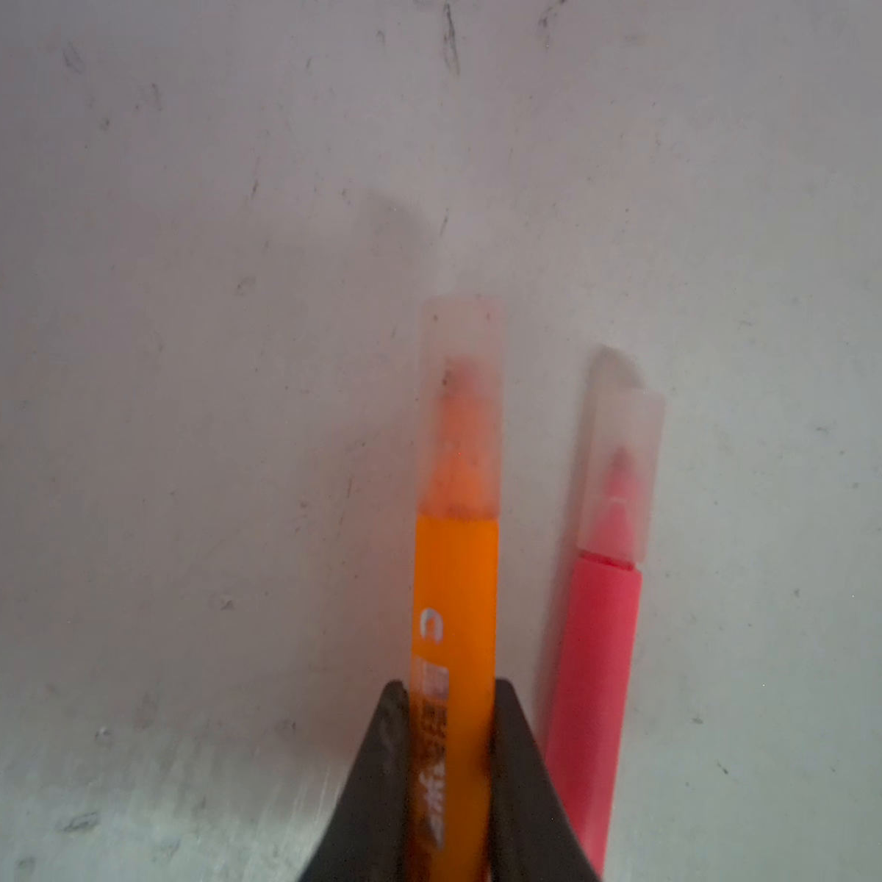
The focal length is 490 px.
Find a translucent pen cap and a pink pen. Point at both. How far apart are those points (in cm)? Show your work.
Translucent pen cap: at (625, 439), depth: about 12.2 cm
Pink pen: at (606, 583), depth: about 11.1 cm
Offset in the image plane: about 3.1 cm
Depth offset = 12.2 - 11.1 = 1.1 cm
Total distance = sqrt(offset in the image plane^2 + depth offset^2) = sqrt(3.1^2 + 1.1^2) = 3.3 cm
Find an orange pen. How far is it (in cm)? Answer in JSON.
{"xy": [449, 766], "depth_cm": 8.0}
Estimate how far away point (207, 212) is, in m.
0.111
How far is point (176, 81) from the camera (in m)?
0.112
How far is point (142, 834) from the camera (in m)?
0.099
